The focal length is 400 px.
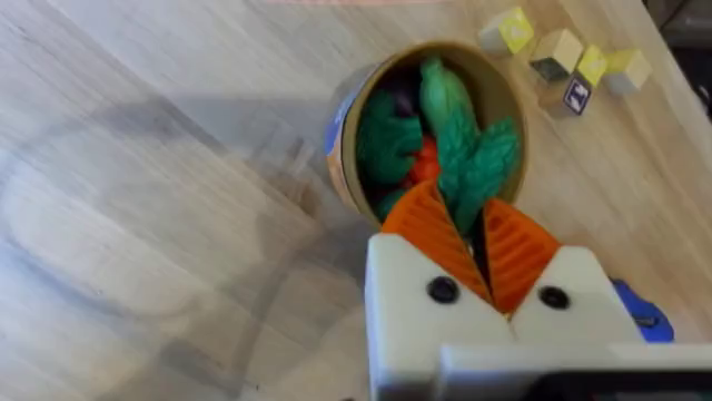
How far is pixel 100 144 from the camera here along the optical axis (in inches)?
11.55

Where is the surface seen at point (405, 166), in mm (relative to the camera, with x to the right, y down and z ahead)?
(40, -29, 306)

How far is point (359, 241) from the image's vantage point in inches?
14.59

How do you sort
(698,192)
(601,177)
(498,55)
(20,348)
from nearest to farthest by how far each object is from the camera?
(20,348) < (498,55) < (601,177) < (698,192)

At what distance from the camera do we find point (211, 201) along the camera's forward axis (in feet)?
1.062

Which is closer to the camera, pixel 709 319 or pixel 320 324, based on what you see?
pixel 320 324

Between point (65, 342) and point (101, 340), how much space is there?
0.023 meters

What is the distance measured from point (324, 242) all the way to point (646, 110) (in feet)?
1.444

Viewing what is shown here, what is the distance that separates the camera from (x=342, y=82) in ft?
1.173

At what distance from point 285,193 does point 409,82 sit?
13.6 cm

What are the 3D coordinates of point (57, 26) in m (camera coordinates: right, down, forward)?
(-0.204, -0.123, 0.279)

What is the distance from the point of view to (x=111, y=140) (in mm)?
296

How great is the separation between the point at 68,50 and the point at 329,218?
22.8 cm

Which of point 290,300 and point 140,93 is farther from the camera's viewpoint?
point 290,300

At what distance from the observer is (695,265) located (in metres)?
0.551

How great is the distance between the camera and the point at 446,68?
30.7 cm

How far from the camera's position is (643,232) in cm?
51.1

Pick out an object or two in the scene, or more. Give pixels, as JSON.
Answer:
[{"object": "bucket", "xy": [354, 134]}, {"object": "vegetable", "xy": [466, 139]}]
